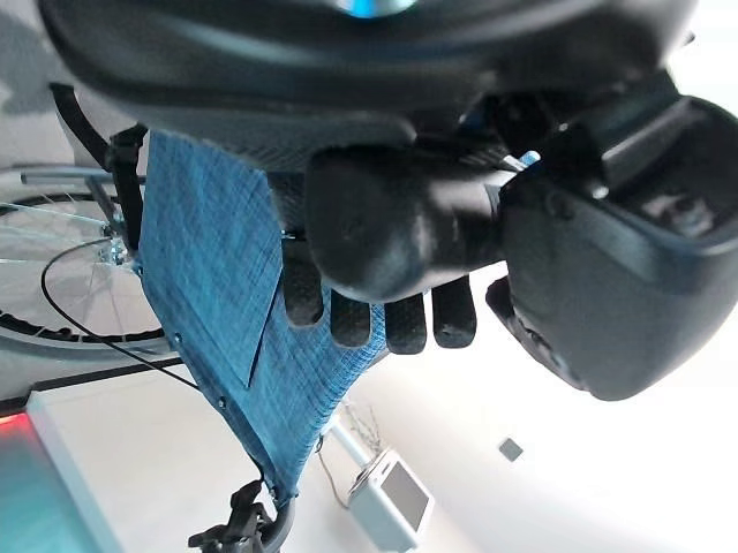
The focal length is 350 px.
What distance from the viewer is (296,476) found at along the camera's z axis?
0.360 meters

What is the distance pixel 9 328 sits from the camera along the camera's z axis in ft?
1.427

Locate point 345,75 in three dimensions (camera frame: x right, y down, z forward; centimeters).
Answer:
(-0.5, -2.9, 4.7)

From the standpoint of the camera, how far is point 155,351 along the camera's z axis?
514 millimetres

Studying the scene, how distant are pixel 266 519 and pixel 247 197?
341 millimetres

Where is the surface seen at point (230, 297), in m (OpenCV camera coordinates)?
(-0.167, 0.010, 0.375)

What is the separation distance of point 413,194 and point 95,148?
0.794 metres

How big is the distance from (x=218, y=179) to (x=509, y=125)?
0.352 metres

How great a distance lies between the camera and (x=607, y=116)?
0.179 feet

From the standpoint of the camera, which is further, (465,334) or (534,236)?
(465,334)

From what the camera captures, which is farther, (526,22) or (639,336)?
(639,336)

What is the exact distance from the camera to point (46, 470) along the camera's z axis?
895 mm

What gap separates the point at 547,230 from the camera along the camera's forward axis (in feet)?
0.222

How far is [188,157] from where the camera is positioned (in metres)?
0.381

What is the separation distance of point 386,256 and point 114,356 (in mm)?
569

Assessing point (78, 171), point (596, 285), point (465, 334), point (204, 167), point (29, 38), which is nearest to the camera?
point (596, 285)

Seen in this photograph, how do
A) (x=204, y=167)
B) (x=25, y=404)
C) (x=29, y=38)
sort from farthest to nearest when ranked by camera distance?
1. (x=25, y=404)
2. (x=29, y=38)
3. (x=204, y=167)

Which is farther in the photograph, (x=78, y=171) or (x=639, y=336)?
(x=78, y=171)

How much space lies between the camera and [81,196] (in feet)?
2.199

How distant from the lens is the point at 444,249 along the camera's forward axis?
0.078 m

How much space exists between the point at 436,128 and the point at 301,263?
0.258 feet

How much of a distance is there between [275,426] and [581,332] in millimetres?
360

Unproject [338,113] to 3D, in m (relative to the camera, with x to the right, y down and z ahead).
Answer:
(-0.007, -0.027, 0.054)
